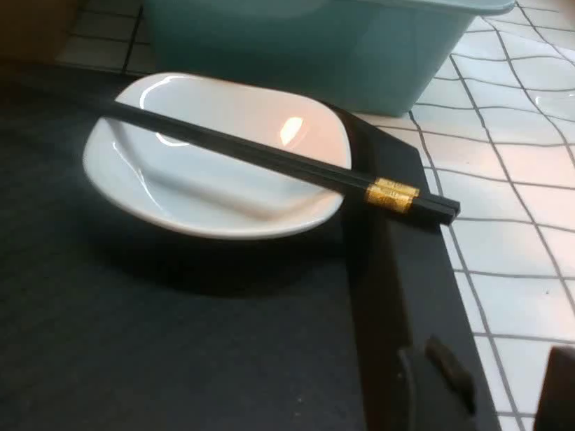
Q1. What's the range from the camera to the spot at (461, 195)? Measure in cm. No need to be exact.
A1. 37 cm

Q2. For this image, determine the depth of the plate near (189, 187). Measure in cm. No need to be exact.
A2. 33 cm

Q3. What's the depth to the spot at (216, 299)? Measure in cm. No need to be exact.
A3. 29 cm

Q4. Based on this photo, what's the distance between the plate near (189, 187) and the spot at (216, 299)? Measure in cm. No need to be exact.
A4. 7 cm

Q5. Using depth, how far is the spot at (282, 317) from the spot at (382, 354)? Measure in cm. No need to be exact.
A5. 5 cm

Q6. distance camera the spot at (134, 369)
Measure in cm. No need to be exact.
A6. 25 cm

